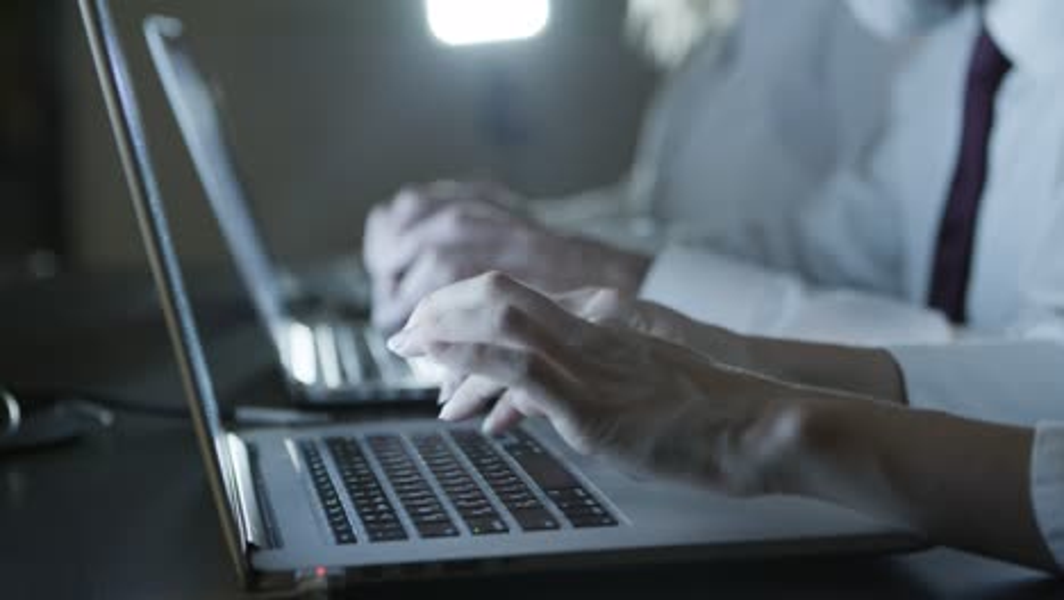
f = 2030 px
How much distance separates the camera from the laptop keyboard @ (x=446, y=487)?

0.78 meters

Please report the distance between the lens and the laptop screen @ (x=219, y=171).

1.33 meters

